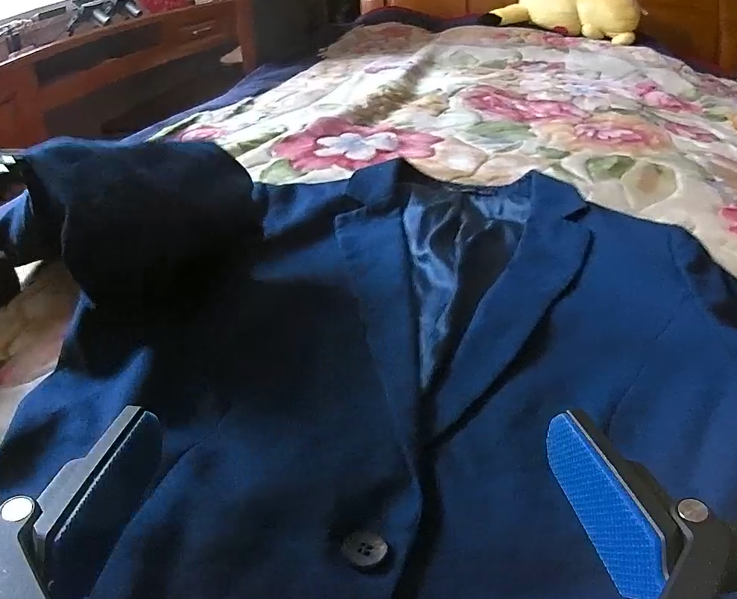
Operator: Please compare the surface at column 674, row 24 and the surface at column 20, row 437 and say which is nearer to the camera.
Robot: surface at column 20, row 437
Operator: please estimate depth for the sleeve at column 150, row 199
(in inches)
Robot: 11.1
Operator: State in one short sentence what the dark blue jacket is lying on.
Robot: The dark blue jacket is lying on a floral blanket.
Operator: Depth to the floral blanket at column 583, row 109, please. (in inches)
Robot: 29.3
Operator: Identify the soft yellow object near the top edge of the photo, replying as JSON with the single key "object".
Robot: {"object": "plush toy"}
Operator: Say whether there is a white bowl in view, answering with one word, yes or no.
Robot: No
